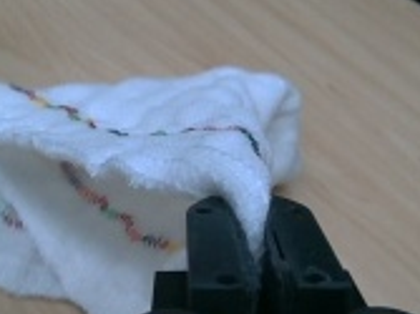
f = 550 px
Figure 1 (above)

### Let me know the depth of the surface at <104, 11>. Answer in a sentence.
I'd say 37.0 centimetres.

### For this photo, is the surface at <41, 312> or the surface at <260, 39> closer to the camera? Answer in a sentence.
The nearer one is the surface at <41, 312>.

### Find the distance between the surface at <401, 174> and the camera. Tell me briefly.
Maybe 31.4 centimetres.

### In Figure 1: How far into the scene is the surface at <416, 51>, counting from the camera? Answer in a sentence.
The depth is 42.9 centimetres.

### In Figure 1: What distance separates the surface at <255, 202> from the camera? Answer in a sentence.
The surface at <255, 202> sits about 10.5 centimetres away.

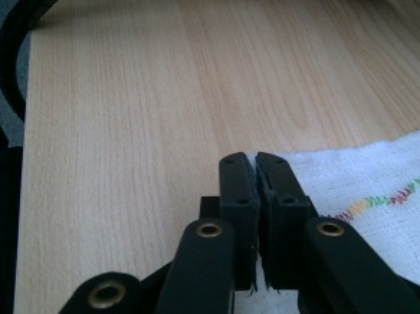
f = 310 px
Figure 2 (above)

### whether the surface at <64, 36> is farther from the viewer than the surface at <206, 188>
Yes.

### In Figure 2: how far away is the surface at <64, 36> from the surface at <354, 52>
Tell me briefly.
approx 16.5 centimetres

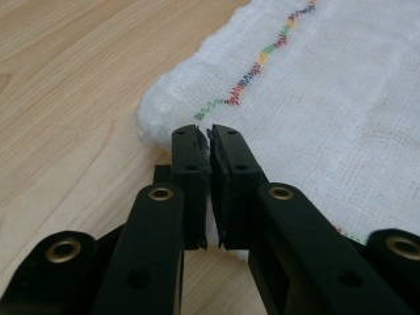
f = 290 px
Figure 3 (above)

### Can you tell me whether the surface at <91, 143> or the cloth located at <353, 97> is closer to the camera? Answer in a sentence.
The surface at <91, 143> is the nearer one.

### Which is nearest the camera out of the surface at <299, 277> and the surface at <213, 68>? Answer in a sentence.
The surface at <299, 277> is closer.

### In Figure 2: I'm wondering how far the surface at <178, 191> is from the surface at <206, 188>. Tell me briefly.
Around 1.2 centimetres.

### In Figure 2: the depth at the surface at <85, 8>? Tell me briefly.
Close to 18.6 centimetres.

